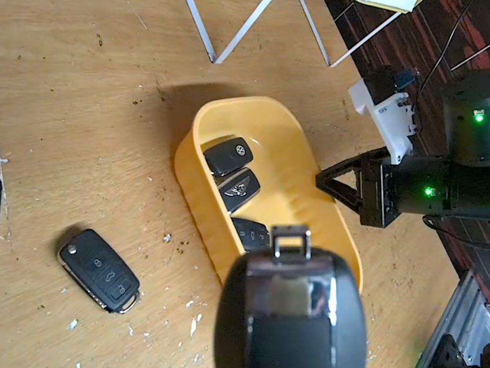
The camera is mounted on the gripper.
How long is the black car key at [105, 277] in actual size?
About 2.7 inches.

